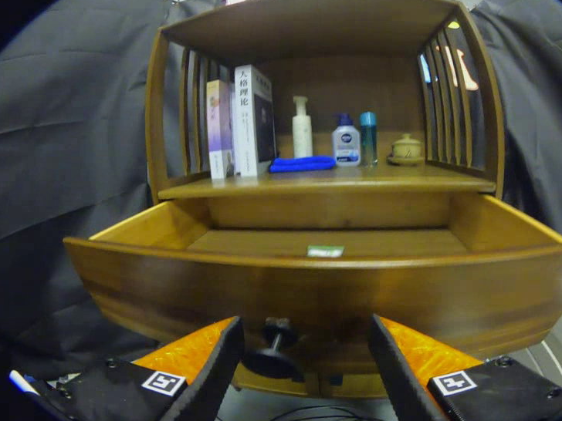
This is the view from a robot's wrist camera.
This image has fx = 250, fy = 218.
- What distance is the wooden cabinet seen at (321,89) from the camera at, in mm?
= 602
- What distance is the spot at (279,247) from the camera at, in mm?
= 404
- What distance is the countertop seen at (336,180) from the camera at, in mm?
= 352
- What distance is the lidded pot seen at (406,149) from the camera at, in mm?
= 499
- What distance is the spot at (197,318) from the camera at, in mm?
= 167
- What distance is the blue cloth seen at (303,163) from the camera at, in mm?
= 511
